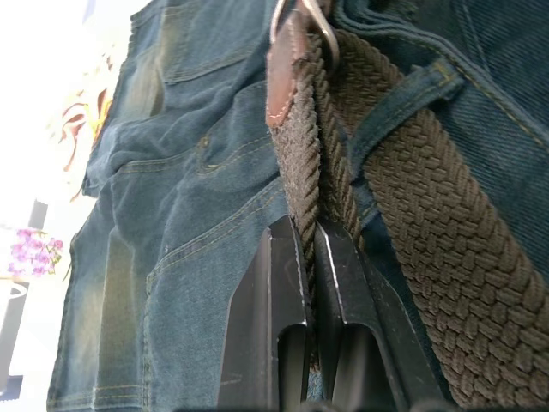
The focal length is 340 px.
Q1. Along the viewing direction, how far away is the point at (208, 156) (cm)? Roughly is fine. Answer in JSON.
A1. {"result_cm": 22}

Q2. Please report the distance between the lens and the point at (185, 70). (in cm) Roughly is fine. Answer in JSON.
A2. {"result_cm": 30}

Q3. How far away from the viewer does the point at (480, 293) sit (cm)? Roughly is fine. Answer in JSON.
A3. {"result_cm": 8}

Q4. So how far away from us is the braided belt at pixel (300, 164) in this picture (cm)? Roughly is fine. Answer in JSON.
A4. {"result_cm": 9}

